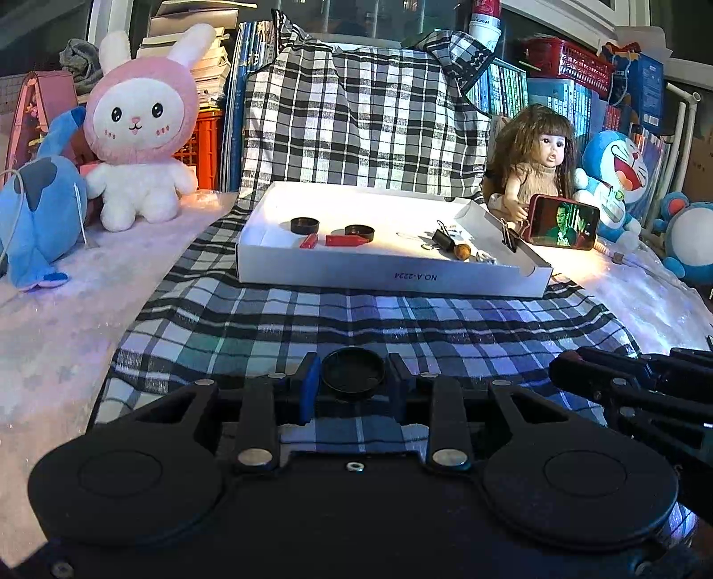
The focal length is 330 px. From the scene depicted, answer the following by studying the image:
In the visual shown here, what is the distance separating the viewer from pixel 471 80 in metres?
0.44

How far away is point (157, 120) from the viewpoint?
0.32m

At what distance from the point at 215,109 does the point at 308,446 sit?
0.48 meters

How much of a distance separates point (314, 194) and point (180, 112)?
0.22 meters

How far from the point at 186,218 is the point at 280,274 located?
22.2 cm

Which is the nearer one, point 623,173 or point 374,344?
point 374,344

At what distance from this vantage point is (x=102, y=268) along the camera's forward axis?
269 millimetres

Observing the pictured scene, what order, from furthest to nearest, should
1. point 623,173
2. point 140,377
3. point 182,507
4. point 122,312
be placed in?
point 623,173 > point 122,312 > point 140,377 > point 182,507

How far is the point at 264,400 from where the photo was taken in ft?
0.27

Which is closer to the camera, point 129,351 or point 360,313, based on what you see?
point 129,351

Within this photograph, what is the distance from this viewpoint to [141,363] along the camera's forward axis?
171mm

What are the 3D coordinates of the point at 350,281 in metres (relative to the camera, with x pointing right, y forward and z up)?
(-0.003, 0.277, -0.001)

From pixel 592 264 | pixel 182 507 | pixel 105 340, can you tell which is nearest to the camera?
pixel 182 507

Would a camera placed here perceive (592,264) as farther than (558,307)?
Yes

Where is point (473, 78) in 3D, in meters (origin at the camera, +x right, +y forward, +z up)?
(0.192, 0.439, 0.325)

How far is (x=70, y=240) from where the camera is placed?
0.28 meters

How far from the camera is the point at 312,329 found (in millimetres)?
231

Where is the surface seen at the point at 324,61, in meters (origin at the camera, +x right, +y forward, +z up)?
(-0.045, 0.432, 0.336)

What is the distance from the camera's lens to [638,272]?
16.02 inches

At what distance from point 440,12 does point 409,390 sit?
0.92m

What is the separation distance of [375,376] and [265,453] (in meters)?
0.10

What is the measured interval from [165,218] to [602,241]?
2.394 feet

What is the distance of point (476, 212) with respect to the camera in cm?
46.3
